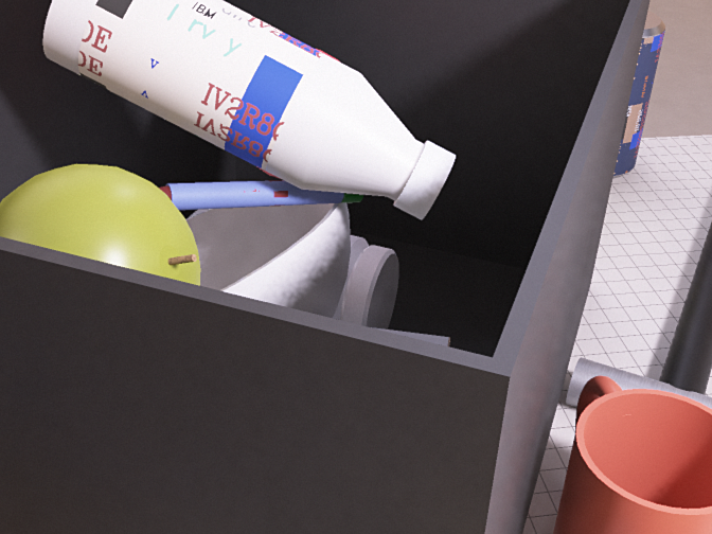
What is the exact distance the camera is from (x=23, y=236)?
30.0cm

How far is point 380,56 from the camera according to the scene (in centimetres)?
58.5

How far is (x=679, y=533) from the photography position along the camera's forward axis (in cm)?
35.4

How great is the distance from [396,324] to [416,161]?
211mm

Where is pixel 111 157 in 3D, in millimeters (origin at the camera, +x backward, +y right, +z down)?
(-511, -132, -59)

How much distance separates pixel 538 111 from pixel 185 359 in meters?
0.39

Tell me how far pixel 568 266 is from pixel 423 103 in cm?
29.0

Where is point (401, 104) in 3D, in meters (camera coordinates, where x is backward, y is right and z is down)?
(-0.597, 0.028, -0.103)

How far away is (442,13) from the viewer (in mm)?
556

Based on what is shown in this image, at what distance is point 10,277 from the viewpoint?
0.785 feet

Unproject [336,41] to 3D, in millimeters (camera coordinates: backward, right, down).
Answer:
(-590, -12, -141)

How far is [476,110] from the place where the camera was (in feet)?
1.91

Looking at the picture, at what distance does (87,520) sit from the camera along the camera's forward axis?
0.28 meters

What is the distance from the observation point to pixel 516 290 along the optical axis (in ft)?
1.99

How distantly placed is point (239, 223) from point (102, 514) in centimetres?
25.1

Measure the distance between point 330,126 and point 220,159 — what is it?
0.961 ft

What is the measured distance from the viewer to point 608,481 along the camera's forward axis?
36.1 cm

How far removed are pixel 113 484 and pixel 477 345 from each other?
321 millimetres
